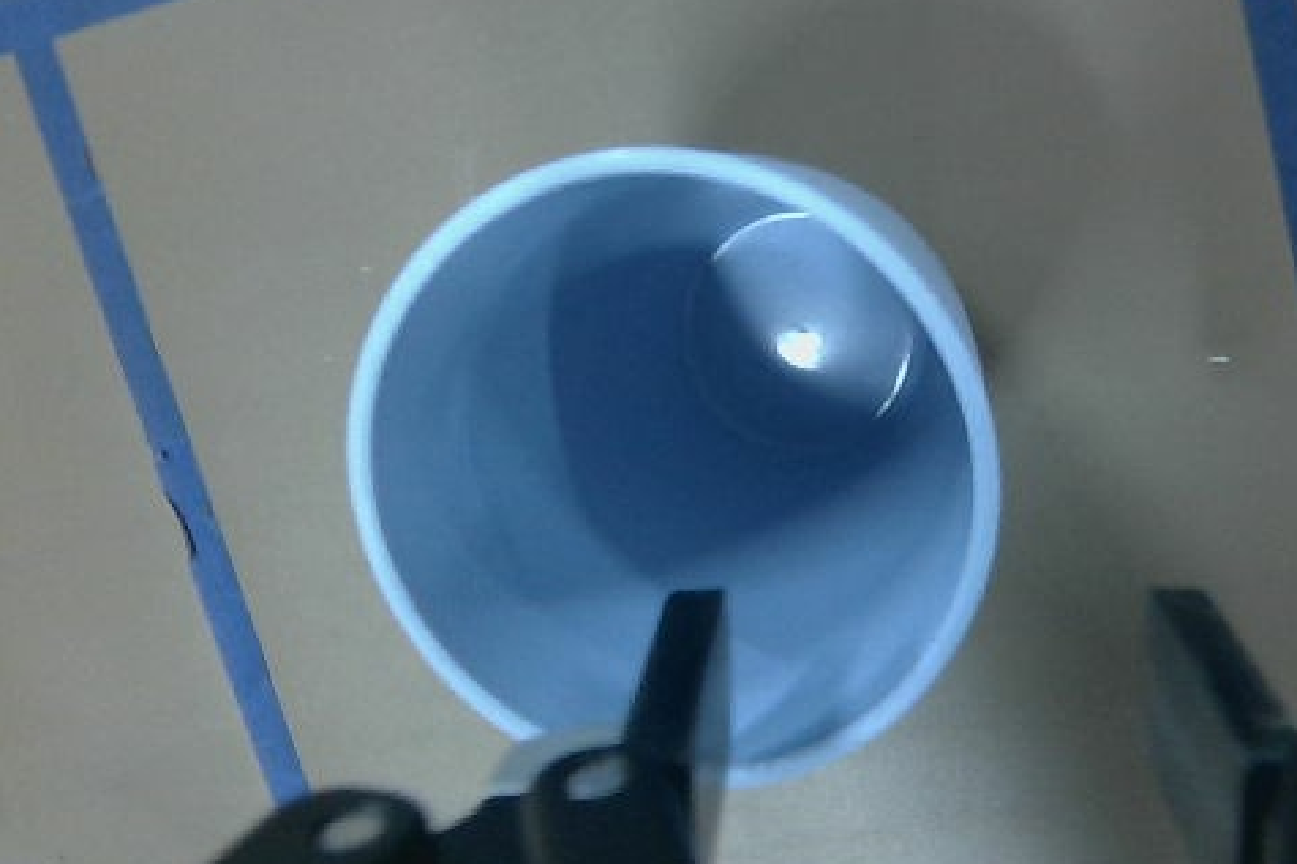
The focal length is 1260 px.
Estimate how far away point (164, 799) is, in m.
0.27
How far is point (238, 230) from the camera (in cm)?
24.1
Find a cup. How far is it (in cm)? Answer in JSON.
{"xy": [666, 369], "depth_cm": 23.5}
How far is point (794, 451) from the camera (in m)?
0.24
